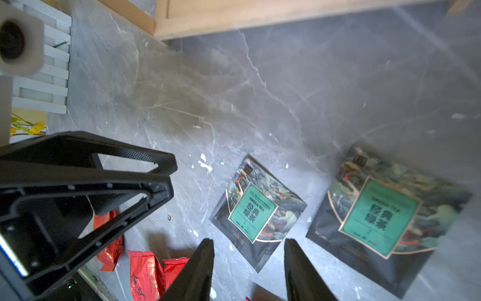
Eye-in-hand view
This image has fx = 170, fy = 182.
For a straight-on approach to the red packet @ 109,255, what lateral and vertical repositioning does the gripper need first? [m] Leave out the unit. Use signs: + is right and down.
-0.225, +0.178
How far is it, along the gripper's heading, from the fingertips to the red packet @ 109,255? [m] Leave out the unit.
0.112
